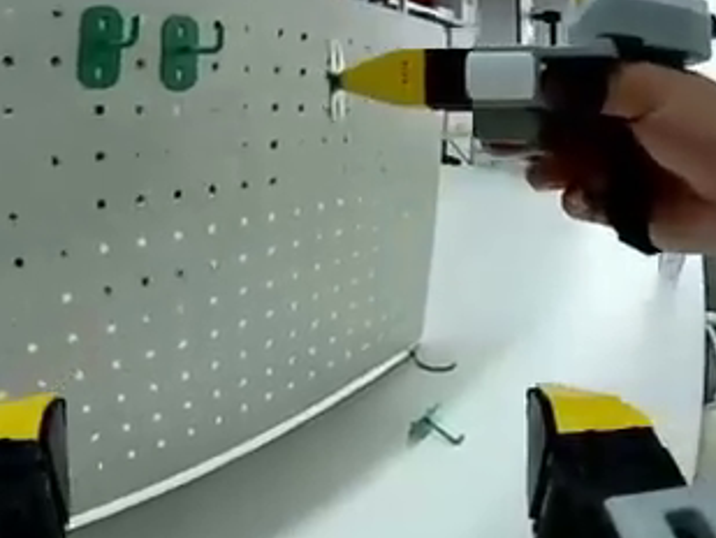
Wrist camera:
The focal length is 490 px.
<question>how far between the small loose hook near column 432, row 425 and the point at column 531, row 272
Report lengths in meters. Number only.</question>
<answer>0.494</answer>
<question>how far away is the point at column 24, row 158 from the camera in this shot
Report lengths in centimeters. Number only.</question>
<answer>19.7</answer>
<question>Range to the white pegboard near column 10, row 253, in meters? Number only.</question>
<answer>0.206</answer>
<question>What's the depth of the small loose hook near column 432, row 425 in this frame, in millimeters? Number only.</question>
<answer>448</answer>
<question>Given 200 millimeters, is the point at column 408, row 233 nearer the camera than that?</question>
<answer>nope</answer>
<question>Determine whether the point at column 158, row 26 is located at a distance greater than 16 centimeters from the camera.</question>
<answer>yep</answer>
